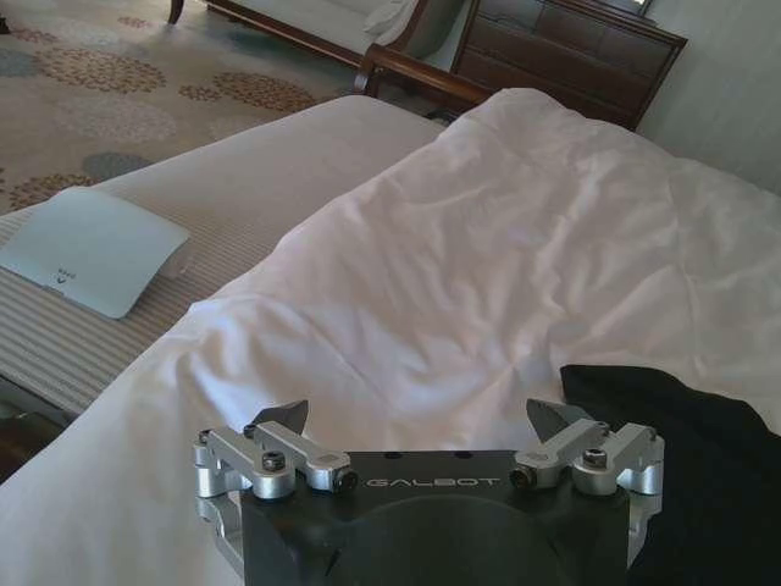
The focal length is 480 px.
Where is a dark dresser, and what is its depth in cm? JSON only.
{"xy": [601, 57], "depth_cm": 252.4}
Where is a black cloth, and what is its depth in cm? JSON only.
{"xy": [714, 534], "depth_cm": 35.5}
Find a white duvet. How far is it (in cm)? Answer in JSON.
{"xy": [538, 241], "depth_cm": 68.2}
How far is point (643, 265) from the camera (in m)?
0.698
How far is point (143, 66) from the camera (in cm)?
234.9
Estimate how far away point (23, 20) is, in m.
2.361
